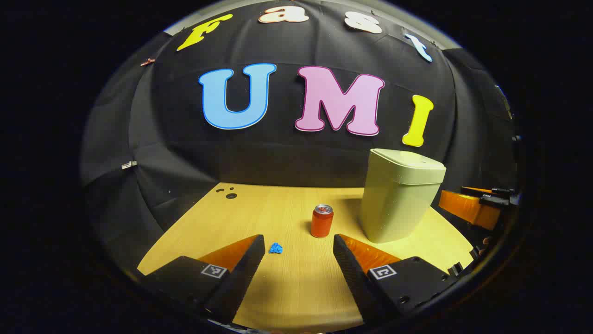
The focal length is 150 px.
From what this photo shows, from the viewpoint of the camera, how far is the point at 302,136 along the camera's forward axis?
598mm

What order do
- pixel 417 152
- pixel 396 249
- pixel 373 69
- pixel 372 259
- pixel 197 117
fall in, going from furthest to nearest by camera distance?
pixel 417 152 > pixel 197 117 > pixel 373 69 > pixel 396 249 > pixel 372 259

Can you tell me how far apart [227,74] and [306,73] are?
1.079ft

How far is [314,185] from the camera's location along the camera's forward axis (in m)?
0.741

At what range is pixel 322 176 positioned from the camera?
708 millimetres

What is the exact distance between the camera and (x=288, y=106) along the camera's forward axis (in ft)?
1.745

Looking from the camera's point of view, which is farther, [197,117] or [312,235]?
[197,117]

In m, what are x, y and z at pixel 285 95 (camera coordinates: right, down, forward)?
(-0.046, -0.342, 0.508)

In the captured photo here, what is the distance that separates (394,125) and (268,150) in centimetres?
59.1

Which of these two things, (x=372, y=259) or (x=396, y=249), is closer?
(x=372, y=259)

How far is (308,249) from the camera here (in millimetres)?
382

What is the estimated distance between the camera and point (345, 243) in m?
0.125

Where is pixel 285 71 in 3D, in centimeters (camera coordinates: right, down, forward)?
(-4.4, -44.9, 45.3)

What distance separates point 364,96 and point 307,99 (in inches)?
9.46

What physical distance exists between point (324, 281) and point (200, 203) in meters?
0.608

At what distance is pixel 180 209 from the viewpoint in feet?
2.112

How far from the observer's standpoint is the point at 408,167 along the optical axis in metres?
0.250

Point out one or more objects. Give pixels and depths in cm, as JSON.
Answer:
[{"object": "crumpled paper", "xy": [275, 248], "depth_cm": 37.0}, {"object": "pop can", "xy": [322, 221], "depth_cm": 40.2}]
